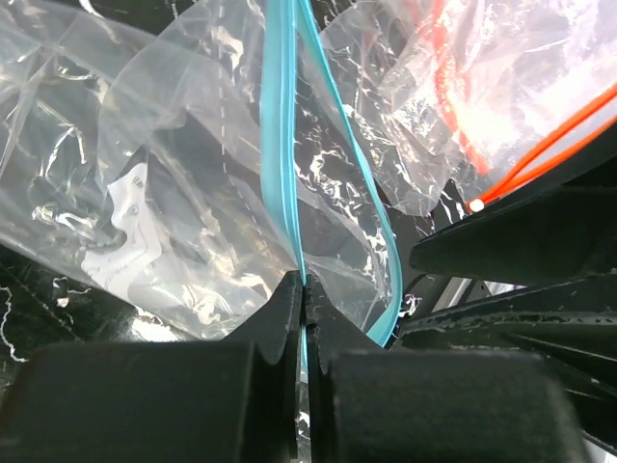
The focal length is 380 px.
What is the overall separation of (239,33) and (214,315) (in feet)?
0.865

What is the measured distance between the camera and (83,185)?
26.8cm

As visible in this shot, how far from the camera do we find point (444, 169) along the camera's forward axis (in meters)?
0.489

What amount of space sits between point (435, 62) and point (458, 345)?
425mm

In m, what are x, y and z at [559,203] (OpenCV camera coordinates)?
(0.089, -0.011, 0.133)

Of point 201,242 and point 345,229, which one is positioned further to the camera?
point 345,229

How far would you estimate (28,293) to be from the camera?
243 mm

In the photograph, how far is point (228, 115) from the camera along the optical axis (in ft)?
1.113

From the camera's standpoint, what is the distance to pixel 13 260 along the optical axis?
0.789 feet

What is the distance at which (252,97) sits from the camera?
355mm

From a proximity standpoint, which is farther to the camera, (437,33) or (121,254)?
(437,33)

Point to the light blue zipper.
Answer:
(281, 124)

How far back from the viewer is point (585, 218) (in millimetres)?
134

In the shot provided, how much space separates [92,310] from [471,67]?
465 millimetres

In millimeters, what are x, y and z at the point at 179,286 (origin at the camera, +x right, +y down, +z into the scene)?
(-103, 41, 297)

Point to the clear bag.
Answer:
(192, 192)

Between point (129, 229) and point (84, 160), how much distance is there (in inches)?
2.28

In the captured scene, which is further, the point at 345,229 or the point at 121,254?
the point at 345,229

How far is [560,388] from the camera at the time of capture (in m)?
0.033
